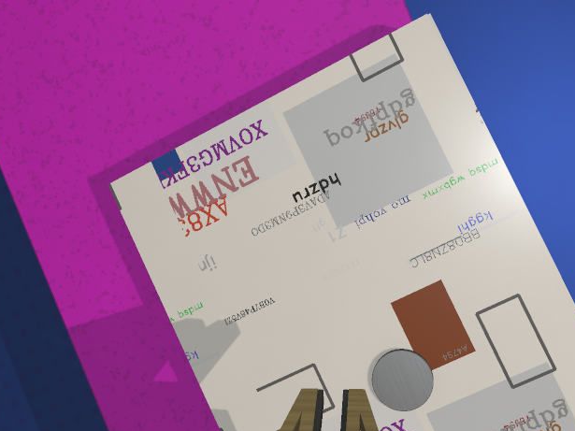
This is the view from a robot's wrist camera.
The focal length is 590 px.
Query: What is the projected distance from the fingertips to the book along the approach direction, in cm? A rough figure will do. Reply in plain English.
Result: The remaining forward travel before the fingers are even with the book is 6 centimeters.
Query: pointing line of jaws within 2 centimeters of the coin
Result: no
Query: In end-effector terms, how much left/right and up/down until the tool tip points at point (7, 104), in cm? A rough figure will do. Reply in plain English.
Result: You point straight at point (7, 104) after moving 14 centimeters to the left and 3 centimeters up.
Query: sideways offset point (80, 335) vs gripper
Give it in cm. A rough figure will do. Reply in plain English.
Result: The sideways correction needed to align the end effector with point (80, 335) is 10 centimeters to the left.
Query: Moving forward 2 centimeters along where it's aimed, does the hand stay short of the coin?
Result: yes
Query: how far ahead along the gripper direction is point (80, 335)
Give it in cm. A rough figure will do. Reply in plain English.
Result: The remaining forward travel before the fingers are even with point (80, 335) is 7 centimeters.
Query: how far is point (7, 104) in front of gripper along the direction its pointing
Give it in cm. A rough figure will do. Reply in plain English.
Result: Depth-wise, along the approach, point (7, 104) lies in front of the fingers by 12 centimeters.
